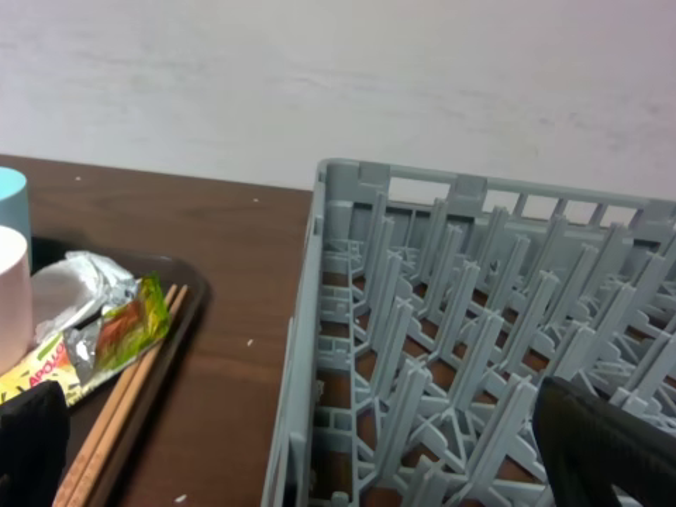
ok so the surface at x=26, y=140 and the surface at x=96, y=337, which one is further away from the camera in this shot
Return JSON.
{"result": "surface at x=26, y=140"}
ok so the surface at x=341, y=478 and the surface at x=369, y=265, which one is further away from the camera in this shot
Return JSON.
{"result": "surface at x=369, y=265"}
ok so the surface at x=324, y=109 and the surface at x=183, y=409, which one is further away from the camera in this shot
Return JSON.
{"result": "surface at x=324, y=109"}
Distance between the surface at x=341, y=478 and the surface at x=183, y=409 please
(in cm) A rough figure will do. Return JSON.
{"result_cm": 11}
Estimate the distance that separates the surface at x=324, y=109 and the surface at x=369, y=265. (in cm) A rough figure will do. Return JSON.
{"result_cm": 24}
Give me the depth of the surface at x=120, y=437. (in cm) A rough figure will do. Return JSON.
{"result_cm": 26}
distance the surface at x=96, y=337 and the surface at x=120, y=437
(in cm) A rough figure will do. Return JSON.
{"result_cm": 6}
